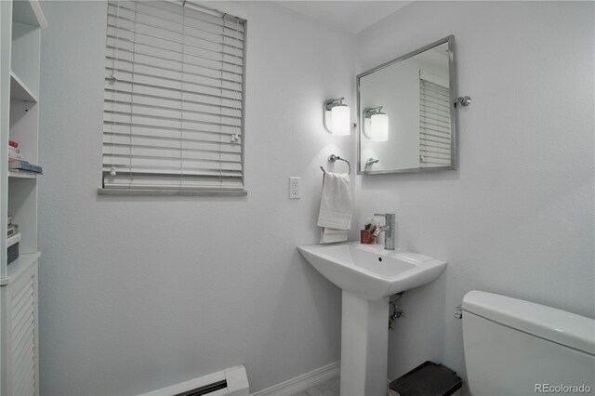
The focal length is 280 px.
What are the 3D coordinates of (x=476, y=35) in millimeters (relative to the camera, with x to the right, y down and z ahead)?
(805, -730, 1271)

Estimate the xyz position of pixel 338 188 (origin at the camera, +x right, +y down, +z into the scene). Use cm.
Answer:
(25, -6, 169)

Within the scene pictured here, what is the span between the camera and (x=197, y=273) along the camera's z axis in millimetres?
1372

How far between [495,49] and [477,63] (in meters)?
0.08

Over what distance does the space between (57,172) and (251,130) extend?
2.76 ft

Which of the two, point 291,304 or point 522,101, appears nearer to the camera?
point 522,101

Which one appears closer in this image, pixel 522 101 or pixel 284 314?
pixel 522 101

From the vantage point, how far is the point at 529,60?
3.63 feet

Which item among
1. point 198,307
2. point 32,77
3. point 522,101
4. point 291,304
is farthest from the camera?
point 291,304

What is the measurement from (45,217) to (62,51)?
0.65 meters

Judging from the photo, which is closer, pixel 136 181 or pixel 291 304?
pixel 136 181

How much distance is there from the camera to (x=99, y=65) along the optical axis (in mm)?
1171

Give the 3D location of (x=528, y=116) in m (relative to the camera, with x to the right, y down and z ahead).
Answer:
(0.91, -0.32, 1.11)

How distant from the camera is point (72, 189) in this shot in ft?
3.72

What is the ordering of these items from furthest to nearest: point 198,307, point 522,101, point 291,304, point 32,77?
point 291,304 → point 198,307 → point 522,101 → point 32,77

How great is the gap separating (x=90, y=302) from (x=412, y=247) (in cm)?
154

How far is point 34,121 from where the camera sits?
0.97m

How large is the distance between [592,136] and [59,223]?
6.47ft

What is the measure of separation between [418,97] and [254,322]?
1.48 metres

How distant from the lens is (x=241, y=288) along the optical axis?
148cm

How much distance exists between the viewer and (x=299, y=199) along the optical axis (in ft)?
5.43

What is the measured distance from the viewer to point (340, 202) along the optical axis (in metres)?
1.69

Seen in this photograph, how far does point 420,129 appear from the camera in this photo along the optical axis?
4.87 ft
